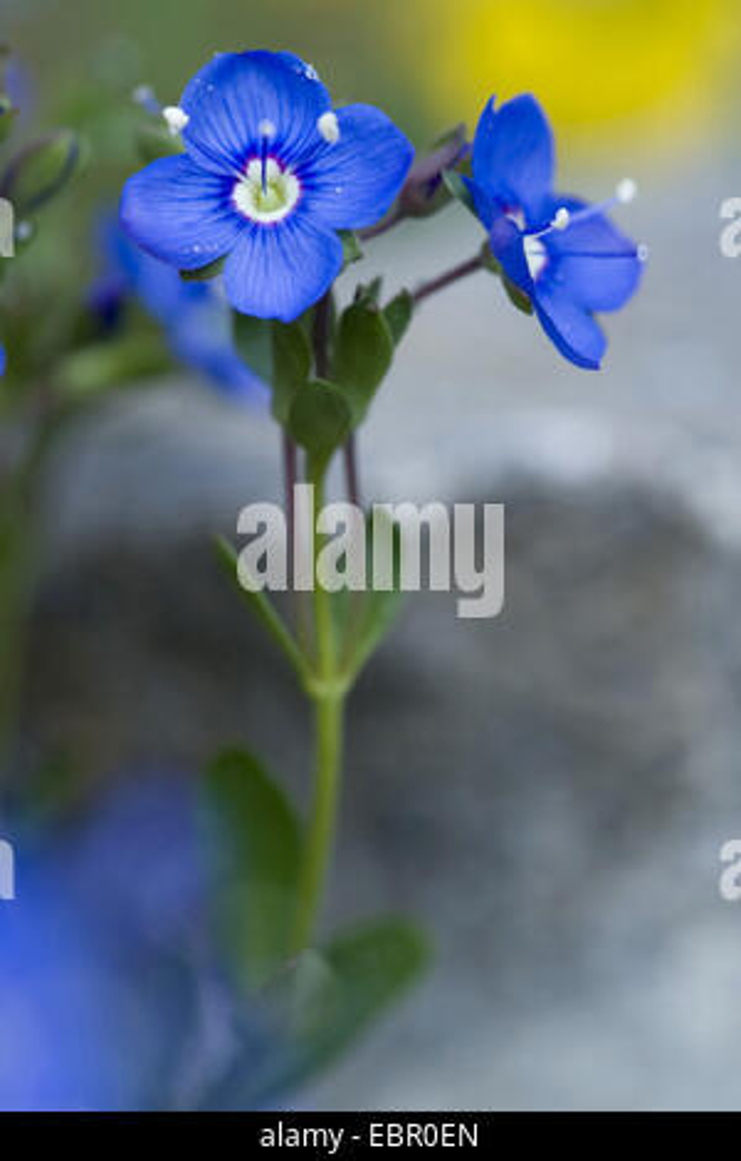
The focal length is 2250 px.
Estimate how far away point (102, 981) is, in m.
0.108
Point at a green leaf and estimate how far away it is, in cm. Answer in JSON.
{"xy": [253, 863], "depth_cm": 10.7}
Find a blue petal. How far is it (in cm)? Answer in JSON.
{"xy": [248, 107], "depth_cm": 8.6}
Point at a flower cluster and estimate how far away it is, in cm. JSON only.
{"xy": [364, 181], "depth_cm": 8.6}
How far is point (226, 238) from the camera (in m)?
0.086
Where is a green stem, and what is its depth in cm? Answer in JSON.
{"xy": [327, 757], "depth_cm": 9.8}
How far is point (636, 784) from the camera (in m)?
0.122
